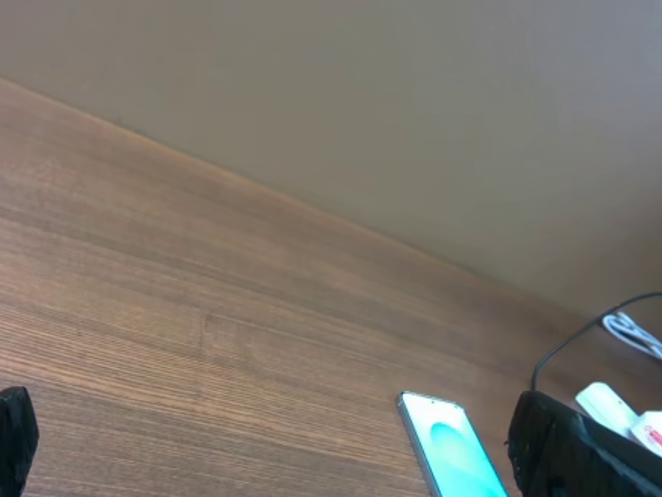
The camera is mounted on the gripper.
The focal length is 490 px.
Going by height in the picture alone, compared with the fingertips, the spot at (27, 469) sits lower.
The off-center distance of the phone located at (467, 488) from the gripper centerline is 14 centimetres to the right.
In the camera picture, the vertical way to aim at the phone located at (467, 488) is down.
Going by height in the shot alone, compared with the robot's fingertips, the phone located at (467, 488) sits lower.
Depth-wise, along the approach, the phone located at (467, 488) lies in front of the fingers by 17 centimetres.
